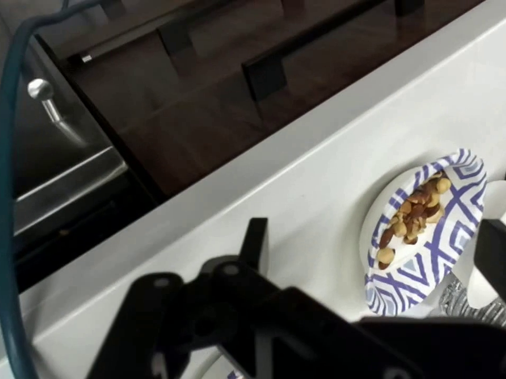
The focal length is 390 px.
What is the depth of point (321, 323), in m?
0.086
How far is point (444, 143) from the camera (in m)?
0.335
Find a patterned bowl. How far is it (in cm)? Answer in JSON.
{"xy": [400, 285], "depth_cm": 35.2}
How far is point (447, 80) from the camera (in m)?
0.297
